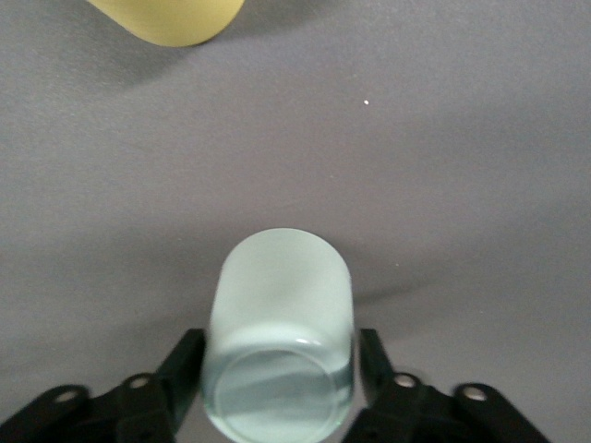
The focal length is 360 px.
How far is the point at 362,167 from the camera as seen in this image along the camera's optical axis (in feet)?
0.617

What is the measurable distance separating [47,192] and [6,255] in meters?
0.046

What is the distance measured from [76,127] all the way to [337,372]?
170mm

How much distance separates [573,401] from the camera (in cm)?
23.6

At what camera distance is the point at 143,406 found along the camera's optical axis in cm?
10.0

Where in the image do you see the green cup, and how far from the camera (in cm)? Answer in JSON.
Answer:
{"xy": [278, 332], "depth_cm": 12.0}

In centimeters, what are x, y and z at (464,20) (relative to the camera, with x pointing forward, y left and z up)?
(16.9, -8.0, 9.7)

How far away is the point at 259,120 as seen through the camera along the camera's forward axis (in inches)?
7.08

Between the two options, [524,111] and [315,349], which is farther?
[524,111]

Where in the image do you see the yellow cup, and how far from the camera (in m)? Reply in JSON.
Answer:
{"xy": [166, 17], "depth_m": 0.137}

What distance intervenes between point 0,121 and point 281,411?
0.192 metres

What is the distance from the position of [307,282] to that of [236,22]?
0.410 feet

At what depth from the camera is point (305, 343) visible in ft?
0.391

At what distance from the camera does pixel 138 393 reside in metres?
0.108

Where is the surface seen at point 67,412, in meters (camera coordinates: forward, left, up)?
(0.099, 0.064, -0.053)

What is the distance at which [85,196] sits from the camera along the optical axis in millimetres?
189

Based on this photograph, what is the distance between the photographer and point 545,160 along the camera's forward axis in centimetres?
18.9

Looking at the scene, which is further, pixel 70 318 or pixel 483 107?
pixel 70 318

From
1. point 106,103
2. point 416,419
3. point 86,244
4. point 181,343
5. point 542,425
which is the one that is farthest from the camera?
point 542,425
